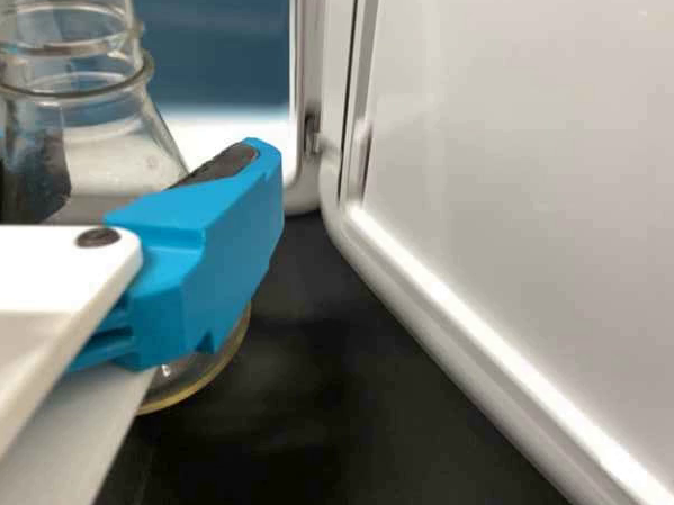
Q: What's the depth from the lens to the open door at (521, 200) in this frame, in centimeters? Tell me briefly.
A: The depth is 17.2 cm.
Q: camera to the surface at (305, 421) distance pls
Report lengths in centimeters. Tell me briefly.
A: It's roughly 20.4 cm from the lens.
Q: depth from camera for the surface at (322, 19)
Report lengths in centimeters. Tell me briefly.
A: Around 25.2 cm.
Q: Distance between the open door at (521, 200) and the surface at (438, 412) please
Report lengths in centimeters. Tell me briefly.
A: Just about 9.8 cm.
